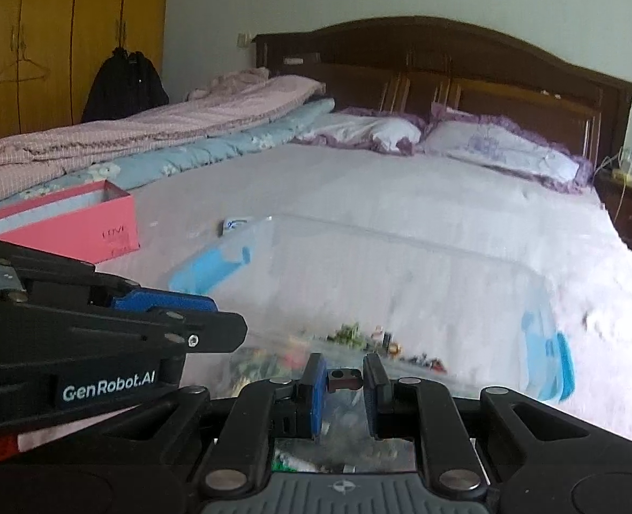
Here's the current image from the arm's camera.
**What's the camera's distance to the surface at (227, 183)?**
40.7 inches

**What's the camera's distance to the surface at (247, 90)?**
68.0 inches

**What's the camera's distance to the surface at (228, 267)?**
14.1 inches

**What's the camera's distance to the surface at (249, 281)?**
15.5 inches

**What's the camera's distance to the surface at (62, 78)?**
76.2 inches

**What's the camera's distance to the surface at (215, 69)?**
95.4 inches

